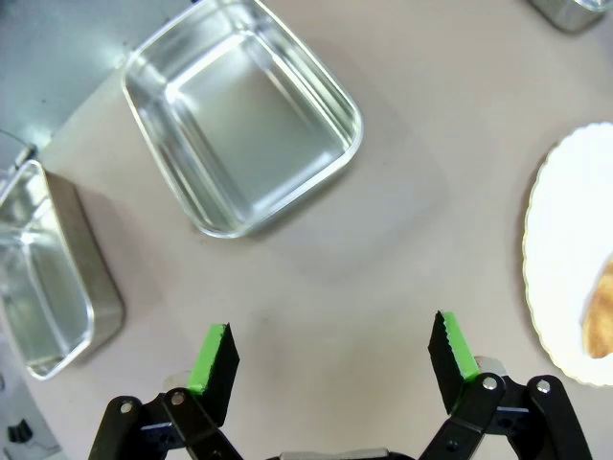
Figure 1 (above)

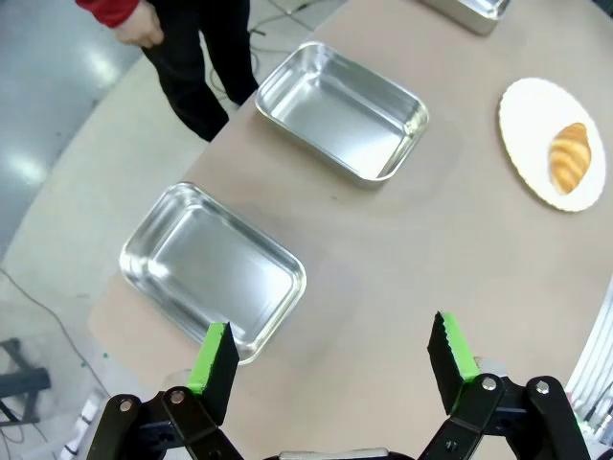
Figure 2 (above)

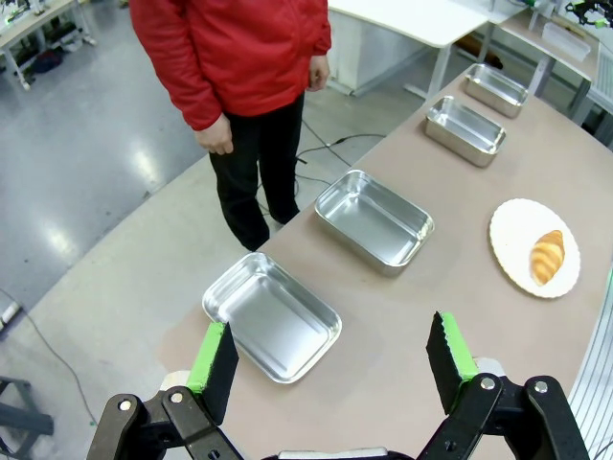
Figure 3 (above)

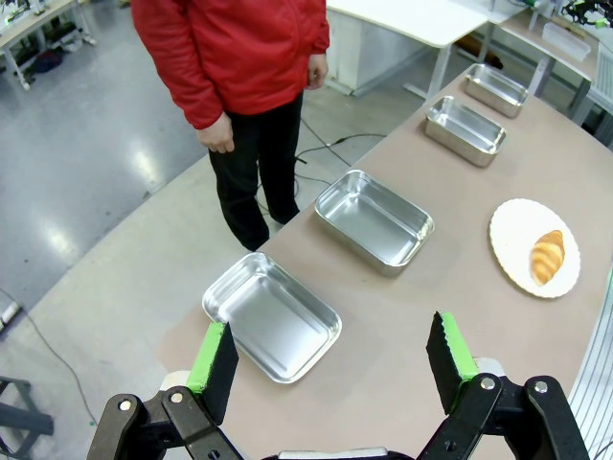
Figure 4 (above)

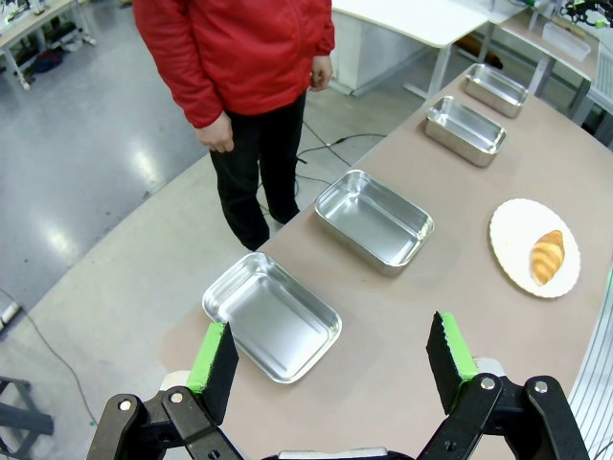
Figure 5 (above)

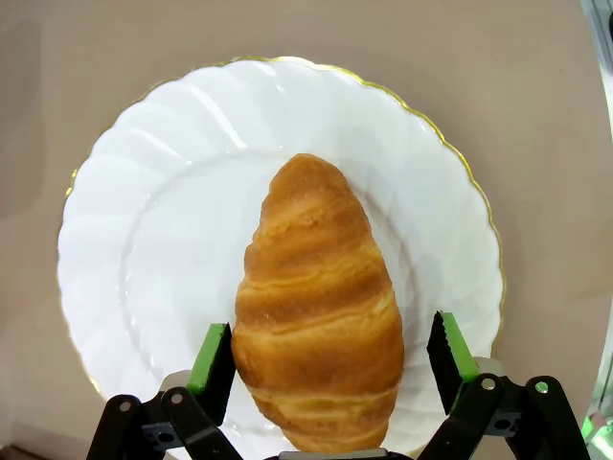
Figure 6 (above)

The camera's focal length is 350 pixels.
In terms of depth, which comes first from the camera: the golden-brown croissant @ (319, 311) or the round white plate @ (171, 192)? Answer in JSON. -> {"result": "golden-brown croissant"}
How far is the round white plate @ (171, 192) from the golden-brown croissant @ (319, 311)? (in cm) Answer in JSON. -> {"result_cm": 8.5}
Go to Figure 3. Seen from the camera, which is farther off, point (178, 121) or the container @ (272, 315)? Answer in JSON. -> {"result": "point (178, 121)"}
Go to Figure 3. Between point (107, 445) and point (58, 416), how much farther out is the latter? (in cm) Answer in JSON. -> {"result_cm": 107.8}
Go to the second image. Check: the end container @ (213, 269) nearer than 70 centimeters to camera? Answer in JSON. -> {"result": true}
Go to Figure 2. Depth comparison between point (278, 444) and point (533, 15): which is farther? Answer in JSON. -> {"result": "point (533, 15)"}
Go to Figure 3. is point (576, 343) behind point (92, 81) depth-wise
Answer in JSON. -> {"result": false}
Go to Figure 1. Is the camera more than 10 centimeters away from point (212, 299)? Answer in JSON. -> {"result": true}
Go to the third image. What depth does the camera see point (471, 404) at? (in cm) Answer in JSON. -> {"result_cm": 7.9}
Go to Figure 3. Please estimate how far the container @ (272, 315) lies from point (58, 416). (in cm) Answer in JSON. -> {"result_cm": 143.8}
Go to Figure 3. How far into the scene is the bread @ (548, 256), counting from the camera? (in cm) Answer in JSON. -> {"result_cm": 53.1}
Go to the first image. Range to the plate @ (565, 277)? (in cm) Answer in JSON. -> {"result_cm": 21.6}
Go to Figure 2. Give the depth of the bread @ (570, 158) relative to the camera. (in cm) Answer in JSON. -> {"result_cm": 38.5}
